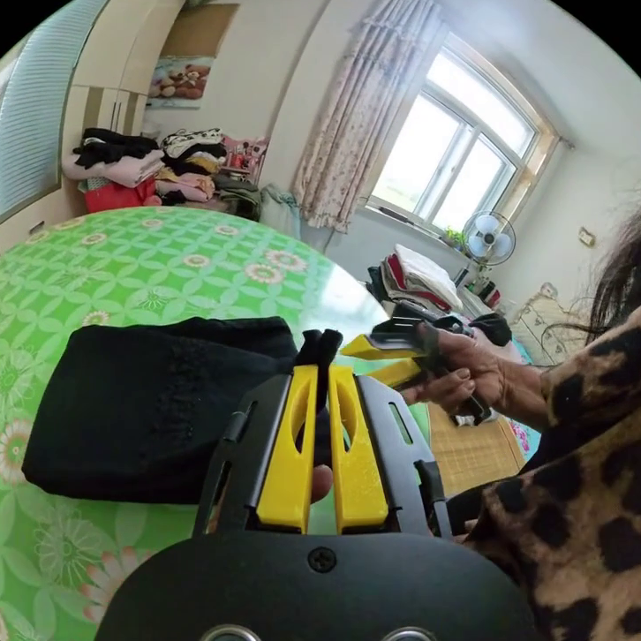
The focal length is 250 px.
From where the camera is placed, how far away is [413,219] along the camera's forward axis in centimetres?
273.4

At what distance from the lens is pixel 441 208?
2.711m

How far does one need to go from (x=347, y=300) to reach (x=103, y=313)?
557 mm

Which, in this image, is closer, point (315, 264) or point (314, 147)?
point (315, 264)

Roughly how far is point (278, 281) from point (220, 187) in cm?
153.3

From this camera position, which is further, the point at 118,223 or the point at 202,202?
the point at 202,202

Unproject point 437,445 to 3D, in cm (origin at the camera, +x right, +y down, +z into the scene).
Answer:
(45.7, 45.6, 80.6)

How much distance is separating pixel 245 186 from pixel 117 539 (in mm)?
2107

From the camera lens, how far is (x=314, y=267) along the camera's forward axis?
2.503 feet

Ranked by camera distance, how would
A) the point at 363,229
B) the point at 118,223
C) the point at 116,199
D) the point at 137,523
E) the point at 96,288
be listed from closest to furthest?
1. the point at 137,523
2. the point at 96,288
3. the point at 118,223
4. the point at 116,199
5. the point at 363,229

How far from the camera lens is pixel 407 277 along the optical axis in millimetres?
1332

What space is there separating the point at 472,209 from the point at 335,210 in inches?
75.73

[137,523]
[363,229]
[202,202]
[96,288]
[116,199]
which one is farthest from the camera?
[363,229]

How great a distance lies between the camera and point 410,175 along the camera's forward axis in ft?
8.336

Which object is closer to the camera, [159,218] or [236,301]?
[236,301]

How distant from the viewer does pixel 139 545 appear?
13.3 cm

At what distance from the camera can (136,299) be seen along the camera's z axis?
39.6 cm

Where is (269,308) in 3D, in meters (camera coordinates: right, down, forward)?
(-0.105, -0.026, 0.513)

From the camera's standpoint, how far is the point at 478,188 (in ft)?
8.411

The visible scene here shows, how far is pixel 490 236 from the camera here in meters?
2.174

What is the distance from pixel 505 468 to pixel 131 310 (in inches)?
56.40

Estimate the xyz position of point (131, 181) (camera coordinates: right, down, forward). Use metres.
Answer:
(-0.879, -0.721, 0.901)

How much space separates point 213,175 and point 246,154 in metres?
0.478
